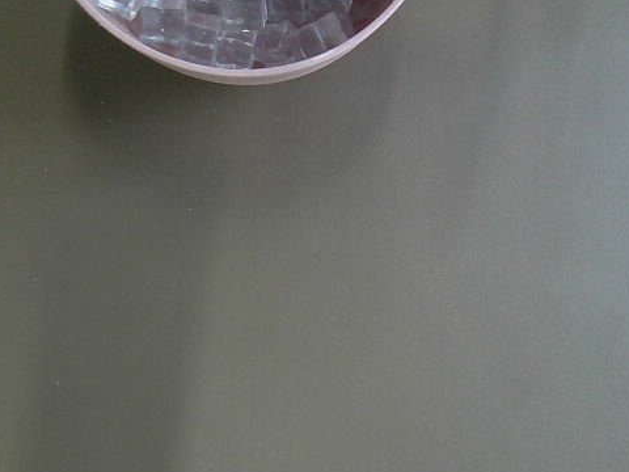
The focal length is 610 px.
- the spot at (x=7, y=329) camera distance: 37 centimeters
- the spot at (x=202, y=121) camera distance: 38 centimeters
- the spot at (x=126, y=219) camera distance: 38 centimeters
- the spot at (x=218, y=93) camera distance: 39 centimeters
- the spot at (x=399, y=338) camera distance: 38 centimeters
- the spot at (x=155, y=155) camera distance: 38 centimeters
